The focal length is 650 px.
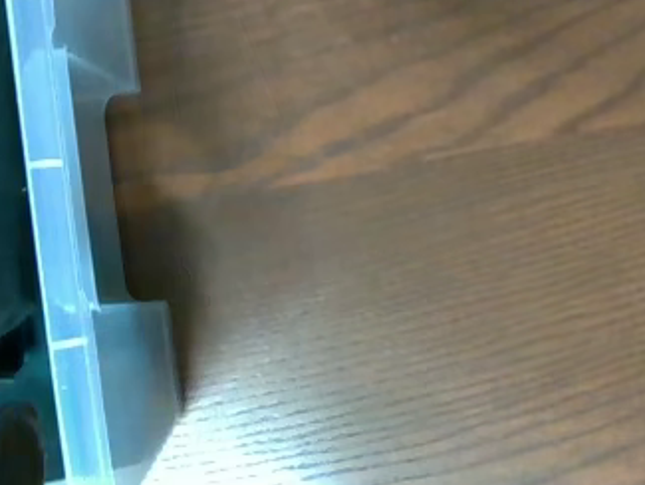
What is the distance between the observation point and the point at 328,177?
1.030 ft

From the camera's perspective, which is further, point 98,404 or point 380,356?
point 380,356

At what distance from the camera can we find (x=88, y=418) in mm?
187

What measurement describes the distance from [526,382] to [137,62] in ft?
0.807

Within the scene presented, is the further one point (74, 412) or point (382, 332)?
point (382, 332)

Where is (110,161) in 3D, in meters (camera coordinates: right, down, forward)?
(-0.104, -0.040, 0.322)

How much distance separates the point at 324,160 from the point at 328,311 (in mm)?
73

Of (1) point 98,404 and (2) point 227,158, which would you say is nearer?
(1) point 98,404

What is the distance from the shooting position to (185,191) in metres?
0.320

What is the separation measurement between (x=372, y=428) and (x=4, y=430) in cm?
24.4

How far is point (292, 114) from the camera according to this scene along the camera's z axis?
0.315 metres

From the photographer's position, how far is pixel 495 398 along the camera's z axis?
30.8 cm

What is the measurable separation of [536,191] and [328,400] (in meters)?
0.143

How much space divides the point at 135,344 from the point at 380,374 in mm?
121

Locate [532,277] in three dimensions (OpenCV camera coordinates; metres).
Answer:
(0.102, 0.017, 0.306)

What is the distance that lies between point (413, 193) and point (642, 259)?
11.4 centimetres

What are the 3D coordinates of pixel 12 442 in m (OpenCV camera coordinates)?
(-0.042, 0.027, 0.091)

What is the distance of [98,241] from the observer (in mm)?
305

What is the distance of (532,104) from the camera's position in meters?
0.305

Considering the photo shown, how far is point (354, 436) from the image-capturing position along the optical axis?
31.4 centimetres

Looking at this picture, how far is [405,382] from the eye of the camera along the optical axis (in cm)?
31.2
